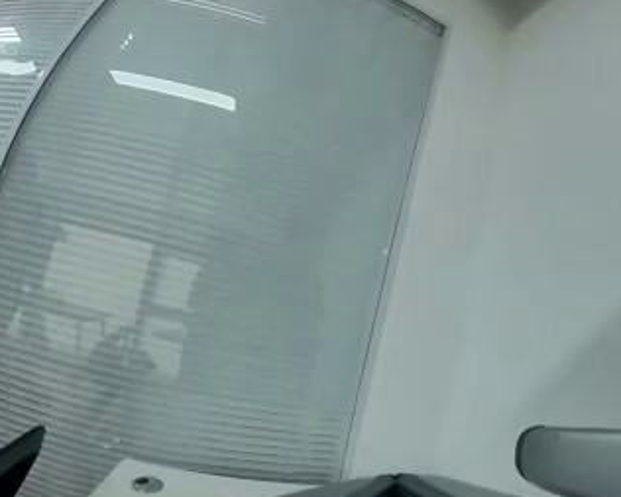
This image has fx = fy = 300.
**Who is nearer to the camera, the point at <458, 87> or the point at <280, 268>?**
The point at <280, 268>, it seems.

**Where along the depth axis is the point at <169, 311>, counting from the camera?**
It's 67 cm away.

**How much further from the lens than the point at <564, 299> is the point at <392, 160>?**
By about 36 cm.

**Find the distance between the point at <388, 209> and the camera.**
Roughly 81 cm.

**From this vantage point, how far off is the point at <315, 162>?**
It's roughly 80 cm from the lens.

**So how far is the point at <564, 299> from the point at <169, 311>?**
They're about 88 cm apart.

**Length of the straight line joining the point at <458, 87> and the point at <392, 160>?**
I get 42 cm.

